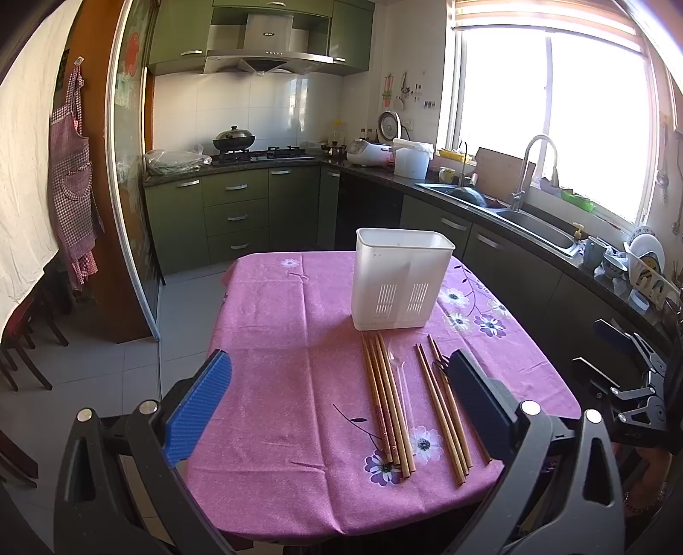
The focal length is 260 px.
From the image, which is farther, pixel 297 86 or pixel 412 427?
pixel 297 86

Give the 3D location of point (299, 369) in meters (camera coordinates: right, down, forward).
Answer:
(-0.055, 0.126, 0.352)

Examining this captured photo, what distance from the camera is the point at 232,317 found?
0.43m

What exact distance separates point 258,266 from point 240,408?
0.36m

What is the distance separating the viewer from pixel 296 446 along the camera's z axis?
25.2 centimetres

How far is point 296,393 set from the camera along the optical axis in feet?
1.04

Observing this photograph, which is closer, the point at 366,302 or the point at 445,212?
the point at 366,302

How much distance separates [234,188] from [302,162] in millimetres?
519

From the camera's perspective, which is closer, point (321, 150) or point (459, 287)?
point (459, 287)

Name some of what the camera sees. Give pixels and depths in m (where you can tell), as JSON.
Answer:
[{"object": "white slotted utensil holder", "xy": [401, 280], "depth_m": 0.378}, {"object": "pink flowered tablecloth", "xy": [273, 342], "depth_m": 0.394}, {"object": "clear plastic spoon", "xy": [397, 363]}, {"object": "sink", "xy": [534, 226], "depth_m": 0.968}]

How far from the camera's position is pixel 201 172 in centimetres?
141.8

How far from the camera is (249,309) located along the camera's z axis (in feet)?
1.49

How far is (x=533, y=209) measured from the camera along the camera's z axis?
106.7 cm

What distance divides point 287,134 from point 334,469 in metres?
2.41

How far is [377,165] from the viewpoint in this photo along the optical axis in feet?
5.25

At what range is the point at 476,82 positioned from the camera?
120.1cm

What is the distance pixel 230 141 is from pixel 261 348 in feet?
5.59

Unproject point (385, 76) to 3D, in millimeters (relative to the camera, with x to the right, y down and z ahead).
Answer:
(385, -1675, 1663)
